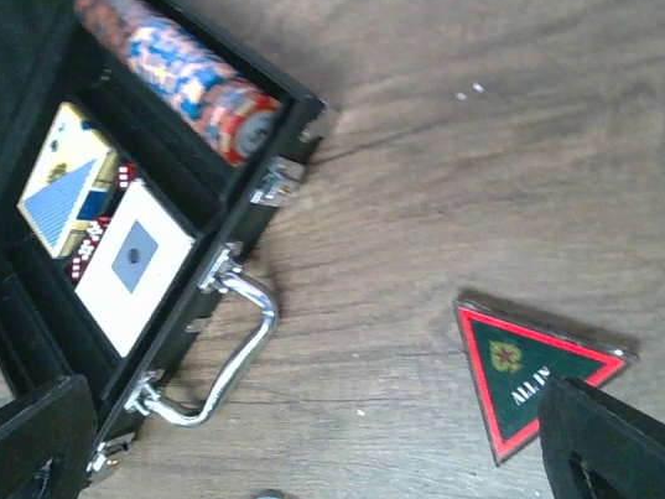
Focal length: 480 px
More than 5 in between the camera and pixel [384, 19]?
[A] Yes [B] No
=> A
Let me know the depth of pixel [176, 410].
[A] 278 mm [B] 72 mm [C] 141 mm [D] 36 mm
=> A
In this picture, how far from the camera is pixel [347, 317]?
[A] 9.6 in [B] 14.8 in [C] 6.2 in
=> A
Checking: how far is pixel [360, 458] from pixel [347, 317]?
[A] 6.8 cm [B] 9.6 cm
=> A
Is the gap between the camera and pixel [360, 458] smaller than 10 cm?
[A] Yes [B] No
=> B
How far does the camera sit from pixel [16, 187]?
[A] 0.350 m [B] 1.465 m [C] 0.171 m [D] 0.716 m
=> A
